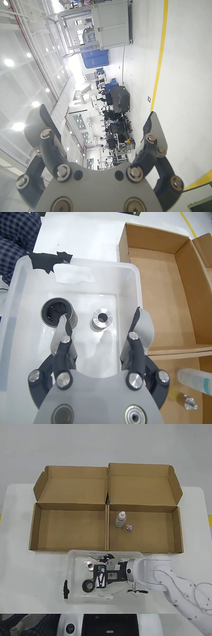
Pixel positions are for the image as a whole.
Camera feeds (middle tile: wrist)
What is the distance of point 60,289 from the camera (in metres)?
0.224

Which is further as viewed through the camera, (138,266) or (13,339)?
(138,266)

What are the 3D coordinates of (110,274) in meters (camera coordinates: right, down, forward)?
(0.007, -0.082, 0.181)

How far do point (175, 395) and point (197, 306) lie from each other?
230 millimetres

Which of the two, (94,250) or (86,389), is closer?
(86,389)

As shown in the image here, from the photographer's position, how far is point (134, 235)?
258mm

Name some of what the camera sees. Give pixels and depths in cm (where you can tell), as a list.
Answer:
- clear plastic bin (8,312)
- upright silver metal bushing (95,317): 18.1 cm
- black cylindrical bearing (50,308): 16.0 cm

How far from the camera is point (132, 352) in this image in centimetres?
7.6

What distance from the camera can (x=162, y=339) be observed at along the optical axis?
0.795ft

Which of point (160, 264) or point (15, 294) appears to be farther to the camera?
point (160, 264)

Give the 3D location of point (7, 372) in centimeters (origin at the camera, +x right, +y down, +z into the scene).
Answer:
(-14.2, 7.9, 12.5)

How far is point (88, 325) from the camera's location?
0.744 feet

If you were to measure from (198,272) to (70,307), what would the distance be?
0.348 m

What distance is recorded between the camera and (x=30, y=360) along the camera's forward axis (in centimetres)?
19.0

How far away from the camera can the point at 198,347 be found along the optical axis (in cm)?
18.8

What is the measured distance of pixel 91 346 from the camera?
21.9 centimetres

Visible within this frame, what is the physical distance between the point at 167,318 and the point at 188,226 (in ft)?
8.486

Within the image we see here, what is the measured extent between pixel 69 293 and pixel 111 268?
0.125 m
